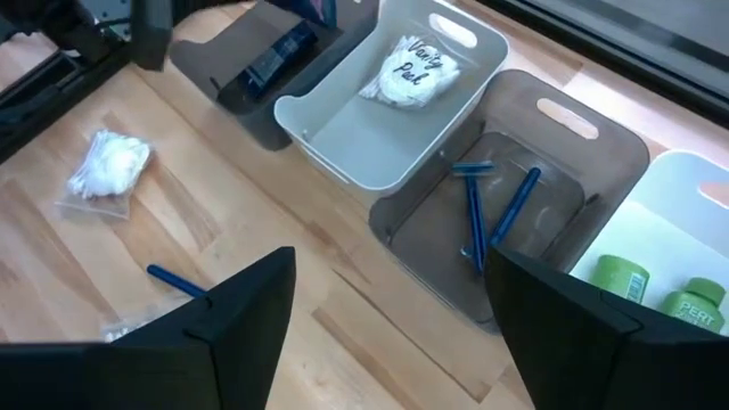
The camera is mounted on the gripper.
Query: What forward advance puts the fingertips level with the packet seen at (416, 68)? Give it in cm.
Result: approximately 30.9 cm
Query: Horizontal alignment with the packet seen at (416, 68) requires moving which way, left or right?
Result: right
